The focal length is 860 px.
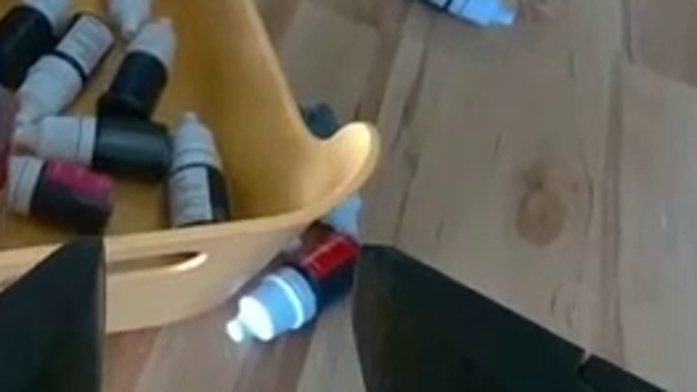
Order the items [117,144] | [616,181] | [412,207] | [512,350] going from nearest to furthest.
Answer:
[512,350] → [117,144] → [412,207] → [616,181]

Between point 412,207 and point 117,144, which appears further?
point 412,207

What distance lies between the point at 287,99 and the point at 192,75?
6.9 cm

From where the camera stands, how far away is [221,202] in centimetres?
25.9

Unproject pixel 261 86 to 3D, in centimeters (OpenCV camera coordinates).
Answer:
(-2.6, -3.2, 25.1)

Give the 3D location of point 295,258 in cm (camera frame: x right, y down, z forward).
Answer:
(-1.8, 1.9, 27.3)

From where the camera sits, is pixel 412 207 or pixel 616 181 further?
pixel 616 181

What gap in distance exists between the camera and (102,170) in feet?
0.857

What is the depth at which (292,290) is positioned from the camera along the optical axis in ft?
0.842

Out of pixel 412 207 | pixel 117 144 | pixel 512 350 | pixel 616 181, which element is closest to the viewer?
pixel 512 350

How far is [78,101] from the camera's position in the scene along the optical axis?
0.283 meters

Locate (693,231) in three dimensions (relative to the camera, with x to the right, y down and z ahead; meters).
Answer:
(0.124, 0.012, 0.353)

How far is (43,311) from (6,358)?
1.1 centimetres

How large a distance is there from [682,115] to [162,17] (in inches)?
8.75

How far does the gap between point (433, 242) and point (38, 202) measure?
0.136 m

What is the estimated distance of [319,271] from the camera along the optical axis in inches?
10.35

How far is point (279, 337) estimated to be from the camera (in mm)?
267

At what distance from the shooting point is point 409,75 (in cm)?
34.9

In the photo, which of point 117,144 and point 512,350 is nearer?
point 512,350

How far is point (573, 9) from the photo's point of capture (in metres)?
0.408

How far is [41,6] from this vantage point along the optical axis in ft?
0.911

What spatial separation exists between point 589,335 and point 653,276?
0.041 m

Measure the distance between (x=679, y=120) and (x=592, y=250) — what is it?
91mm
